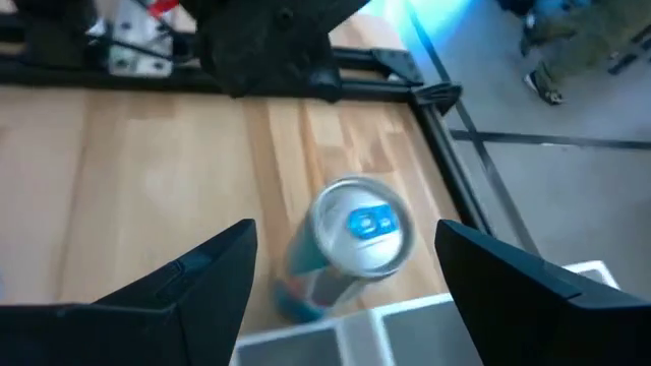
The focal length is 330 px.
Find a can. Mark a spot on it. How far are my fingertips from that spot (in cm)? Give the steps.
Where the fingertips would meet: at (356, 238), depth ~ 10.9 cm
Can: at (351, 244), depth ~ 15.3 cm
Forward = object depth - fingertip depth = 15.3 - 10.9 = 4.4 cm
Right of the fingertips ~ 0.2 cm
Down from the fingertips ~ 1.0 cm
Total distance = sqrt(forward**2 + right**2 + down**2) = sqrt(4.4**2 + 0.2**2 + 1.0**2) = 4.5 cm
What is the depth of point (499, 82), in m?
2.135
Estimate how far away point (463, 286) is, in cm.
9.1
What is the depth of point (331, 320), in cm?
22.4
